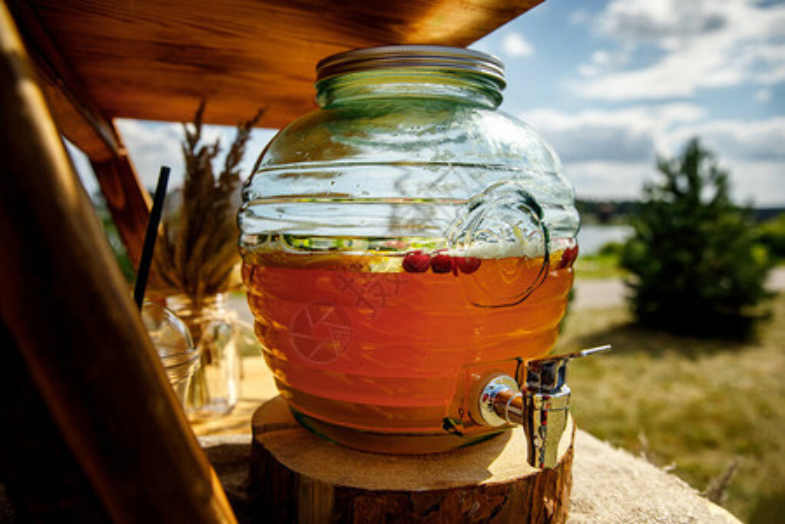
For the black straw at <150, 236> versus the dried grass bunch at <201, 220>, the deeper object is the dried grass bunch.
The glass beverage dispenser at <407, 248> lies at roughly 0.547 m from the camera.
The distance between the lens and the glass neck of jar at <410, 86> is 0.590 m.
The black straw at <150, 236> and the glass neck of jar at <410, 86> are 0.222 m apart.
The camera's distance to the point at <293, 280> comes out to 0.566 m.
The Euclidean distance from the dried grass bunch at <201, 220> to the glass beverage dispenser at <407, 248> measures 0.346 m.
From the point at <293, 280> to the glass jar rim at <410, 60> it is 0.170 m.
